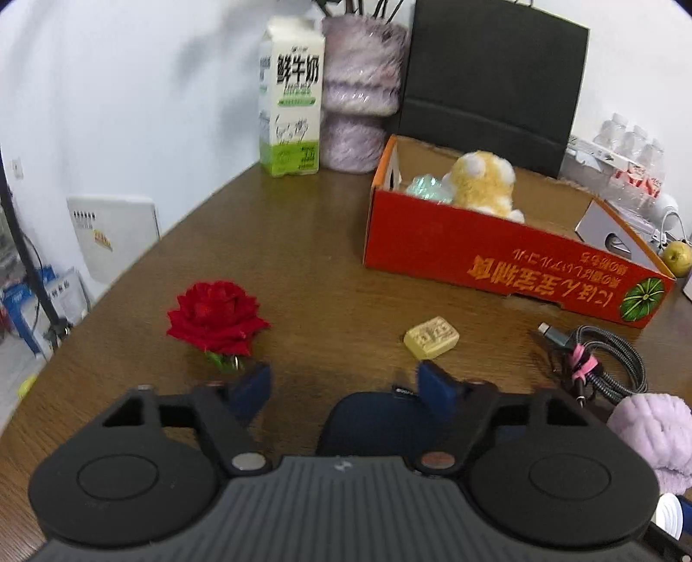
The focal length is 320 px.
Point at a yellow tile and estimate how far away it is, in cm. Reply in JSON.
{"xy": [431, 337], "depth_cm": 19.4}
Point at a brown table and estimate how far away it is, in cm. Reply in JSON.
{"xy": [303, 260], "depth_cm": 26.8}
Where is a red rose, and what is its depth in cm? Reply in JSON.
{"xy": [219, 318], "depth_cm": 16.8}
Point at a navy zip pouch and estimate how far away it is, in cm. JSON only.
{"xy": [372, 419], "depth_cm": 12.9}
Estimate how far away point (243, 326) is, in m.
0.176
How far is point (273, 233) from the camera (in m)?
0.298
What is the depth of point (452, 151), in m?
0.391
